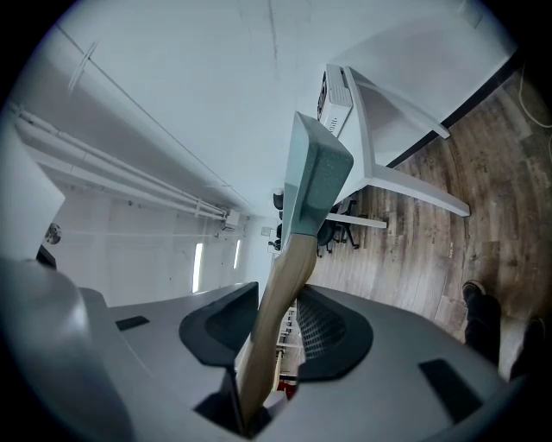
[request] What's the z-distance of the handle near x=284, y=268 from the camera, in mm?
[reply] Maybe 97 millimeters.
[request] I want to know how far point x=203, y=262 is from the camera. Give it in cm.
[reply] It's about 398 centimeters away.
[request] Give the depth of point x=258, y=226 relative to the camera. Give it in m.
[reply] Roughly 5.56 meters from the viewpoint.
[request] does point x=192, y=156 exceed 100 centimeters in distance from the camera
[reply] Yes.
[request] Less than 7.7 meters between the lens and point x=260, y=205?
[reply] Yes.
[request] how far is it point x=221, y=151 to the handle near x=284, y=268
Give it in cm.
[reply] 157 centimeters
